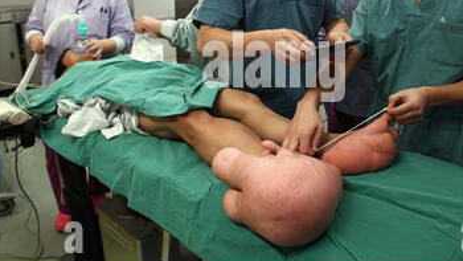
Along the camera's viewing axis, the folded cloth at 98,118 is 4.8 feet out.
